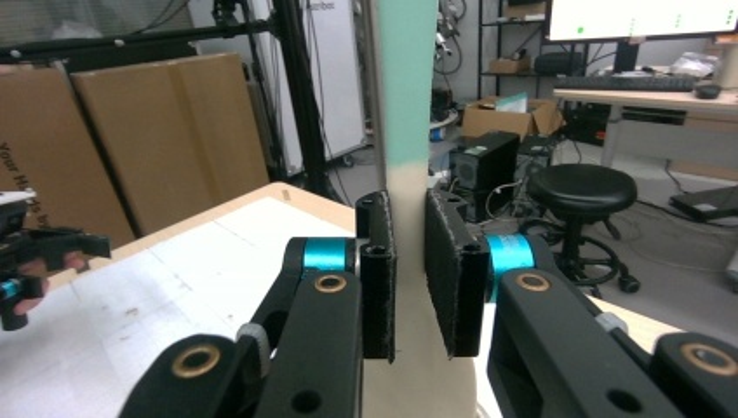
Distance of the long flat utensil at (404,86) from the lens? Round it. 9cm
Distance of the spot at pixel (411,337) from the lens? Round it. 11cm
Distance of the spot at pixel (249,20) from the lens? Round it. 140cm
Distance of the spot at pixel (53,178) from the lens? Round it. 164cm
